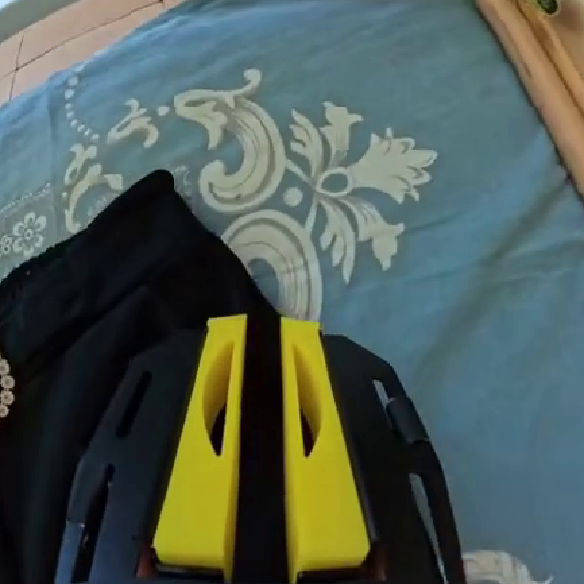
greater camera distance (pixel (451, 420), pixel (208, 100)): Pixel (208, 100)
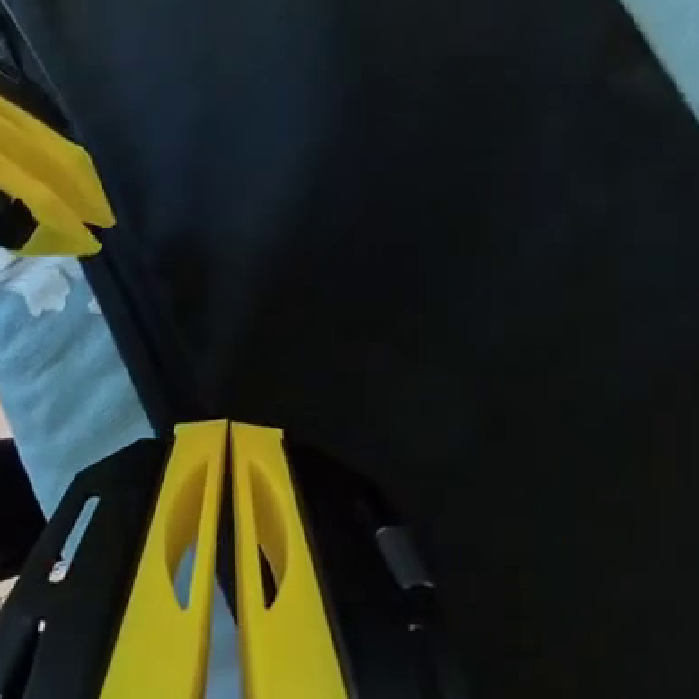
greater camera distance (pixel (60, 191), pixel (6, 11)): Pixel (6, 11)
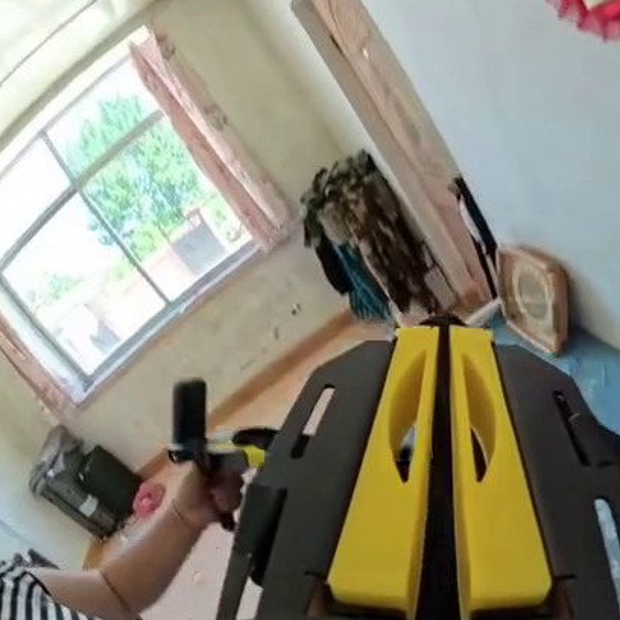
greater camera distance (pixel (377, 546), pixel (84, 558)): Pixel (84, 558)
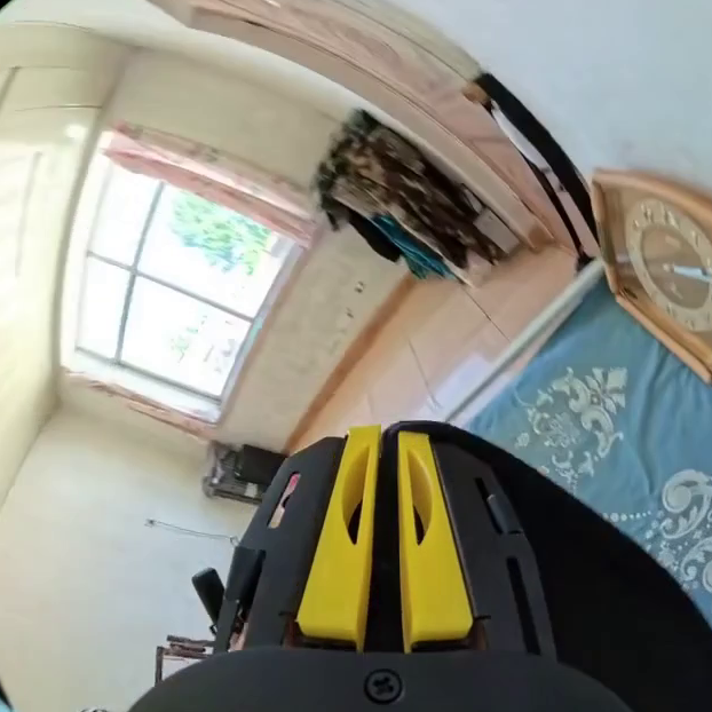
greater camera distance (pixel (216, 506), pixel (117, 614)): Pixel (216, 506)
